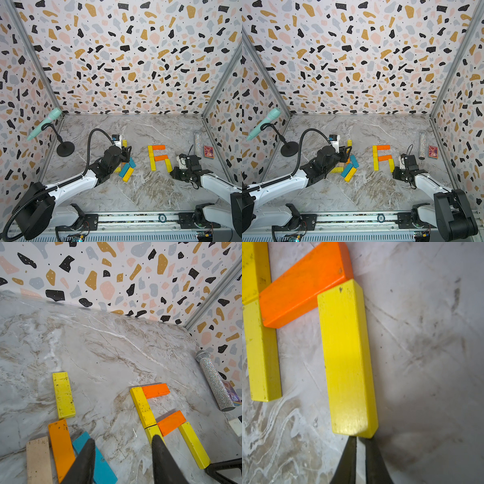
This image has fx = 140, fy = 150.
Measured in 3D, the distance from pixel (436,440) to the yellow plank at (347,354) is 7.0 cm.
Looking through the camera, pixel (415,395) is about 8.3 cm away.
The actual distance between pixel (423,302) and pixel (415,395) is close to 5.1 cm.
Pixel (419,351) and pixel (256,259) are 15.9 cm apart.
